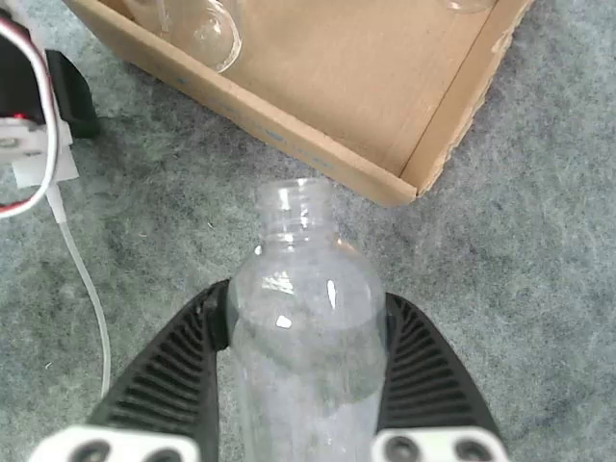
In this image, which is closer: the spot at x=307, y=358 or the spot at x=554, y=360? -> The spot at x=307, y=358.
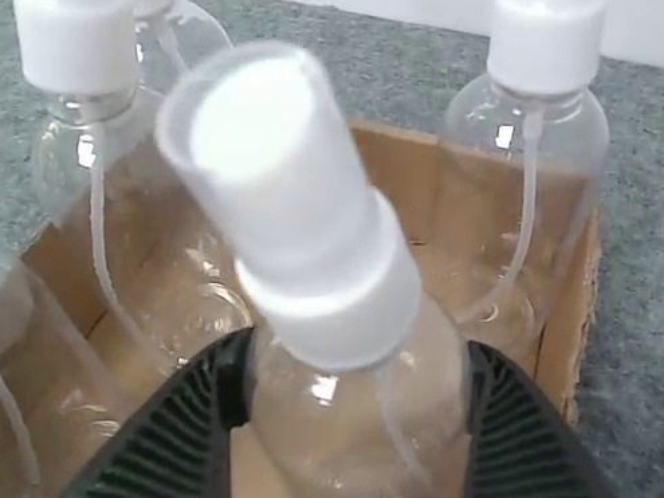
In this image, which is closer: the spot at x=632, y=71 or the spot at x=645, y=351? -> The spot at x=645, y=351.
